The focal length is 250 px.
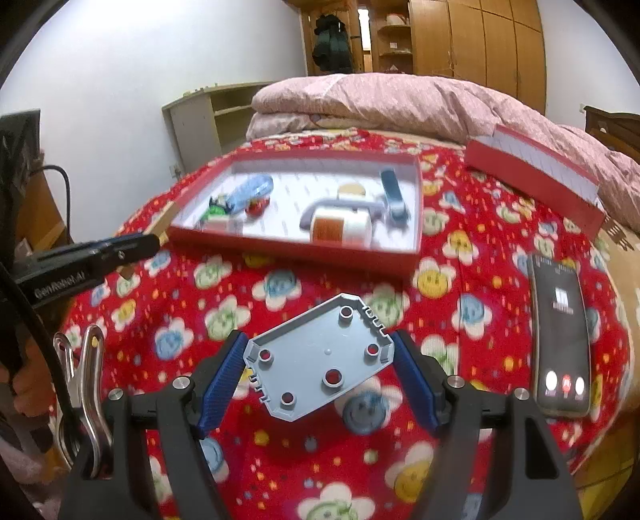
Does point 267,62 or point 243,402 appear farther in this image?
point 267,62

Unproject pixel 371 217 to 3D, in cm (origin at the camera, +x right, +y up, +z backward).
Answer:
(4.2, 4.3, -19.8)

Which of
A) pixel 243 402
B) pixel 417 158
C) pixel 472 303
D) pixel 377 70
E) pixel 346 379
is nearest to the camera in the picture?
pixel 346 379

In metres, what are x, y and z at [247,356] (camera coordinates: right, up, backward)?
(-0.035, -0.041, -0.108)

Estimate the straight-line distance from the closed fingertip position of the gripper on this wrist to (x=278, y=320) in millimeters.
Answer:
60

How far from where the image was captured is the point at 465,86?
56.4 centimetres

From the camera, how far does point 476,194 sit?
26.4 centimetres

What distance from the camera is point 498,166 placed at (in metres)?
0.300

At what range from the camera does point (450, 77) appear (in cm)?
177.8

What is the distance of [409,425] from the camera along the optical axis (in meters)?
0.120

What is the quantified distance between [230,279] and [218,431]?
13.2cm

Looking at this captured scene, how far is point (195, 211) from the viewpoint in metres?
0.300

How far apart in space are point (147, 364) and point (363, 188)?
0.277 m

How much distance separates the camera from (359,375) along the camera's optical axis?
4.19 inches

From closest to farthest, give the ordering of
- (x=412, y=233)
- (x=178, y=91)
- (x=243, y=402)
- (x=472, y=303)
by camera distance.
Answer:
1. (x=243, y=402)
2. (x=472, y=303)
3. (x=412, y=233)
4. (x=178, y=91)

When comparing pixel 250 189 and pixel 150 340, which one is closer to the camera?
pixel 150 340

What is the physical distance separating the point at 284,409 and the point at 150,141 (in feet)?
5.396

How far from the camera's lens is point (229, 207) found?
10.32 inches

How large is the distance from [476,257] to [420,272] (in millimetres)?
62

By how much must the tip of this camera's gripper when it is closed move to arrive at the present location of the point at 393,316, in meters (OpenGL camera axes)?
(0.052, 0.002, -0.043)

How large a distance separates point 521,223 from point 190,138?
1642 millimetres

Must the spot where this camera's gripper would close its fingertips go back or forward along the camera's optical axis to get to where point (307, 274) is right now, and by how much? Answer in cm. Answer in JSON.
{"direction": "forward", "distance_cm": 7.7}

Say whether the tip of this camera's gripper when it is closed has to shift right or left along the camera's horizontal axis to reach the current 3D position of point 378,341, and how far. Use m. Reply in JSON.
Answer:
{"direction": "right", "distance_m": 0.027}

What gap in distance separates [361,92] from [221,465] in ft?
3.001

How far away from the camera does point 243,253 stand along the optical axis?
9.07 inches

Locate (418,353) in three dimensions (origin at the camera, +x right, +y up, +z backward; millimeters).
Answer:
(40, -34, -91)
